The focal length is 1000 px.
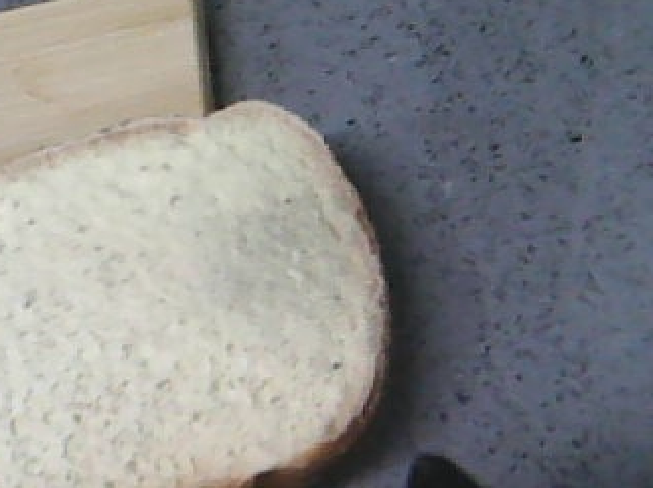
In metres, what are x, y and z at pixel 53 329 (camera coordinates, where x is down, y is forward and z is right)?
(0.020, 0.233, -0.065)

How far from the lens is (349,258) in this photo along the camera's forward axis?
0.23 m

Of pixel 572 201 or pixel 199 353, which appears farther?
pixel 572 201

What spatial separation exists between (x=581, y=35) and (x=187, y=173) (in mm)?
122

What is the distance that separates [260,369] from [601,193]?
10.6cm

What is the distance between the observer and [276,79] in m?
0.30

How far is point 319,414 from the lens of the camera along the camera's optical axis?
216mm

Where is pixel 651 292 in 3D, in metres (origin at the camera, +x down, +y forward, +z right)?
(0.012, 0.256, 0.078)

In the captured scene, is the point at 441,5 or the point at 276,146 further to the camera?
the point at 441,5

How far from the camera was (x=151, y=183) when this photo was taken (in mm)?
249

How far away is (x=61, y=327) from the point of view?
0.23 m

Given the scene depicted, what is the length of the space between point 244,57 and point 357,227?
0.312 feet

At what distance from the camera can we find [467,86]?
11.52 inches

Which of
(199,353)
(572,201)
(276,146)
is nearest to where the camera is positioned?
(199,353)

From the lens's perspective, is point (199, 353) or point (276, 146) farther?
point (276, 146)

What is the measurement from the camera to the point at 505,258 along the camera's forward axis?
26.5 cm

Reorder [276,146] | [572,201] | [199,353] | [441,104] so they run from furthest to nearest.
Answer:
[441,104], [572,201], [276,146], [199,353]

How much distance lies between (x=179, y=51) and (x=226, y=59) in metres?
0.02

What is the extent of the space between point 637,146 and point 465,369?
7.7cm

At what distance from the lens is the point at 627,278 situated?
0.26 metres

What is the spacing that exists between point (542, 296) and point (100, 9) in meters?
0.16

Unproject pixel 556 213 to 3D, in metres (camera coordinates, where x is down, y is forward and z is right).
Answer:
(-0.008, 0.270, 0.059)

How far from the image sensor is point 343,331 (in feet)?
0.74
